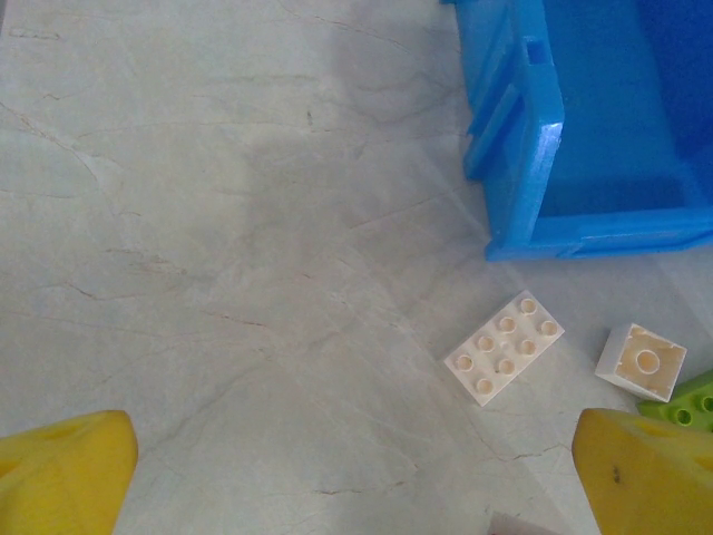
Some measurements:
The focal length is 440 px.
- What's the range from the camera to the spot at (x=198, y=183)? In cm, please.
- 28.3 centimetres
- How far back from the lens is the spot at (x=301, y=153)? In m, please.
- 0.286 metres
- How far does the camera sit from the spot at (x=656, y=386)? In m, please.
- 0.231 metres
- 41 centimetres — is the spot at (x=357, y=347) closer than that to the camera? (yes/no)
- yes
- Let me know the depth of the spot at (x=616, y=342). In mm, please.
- 243 millimetres
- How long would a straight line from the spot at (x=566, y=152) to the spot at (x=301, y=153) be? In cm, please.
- 17.2 centimetres
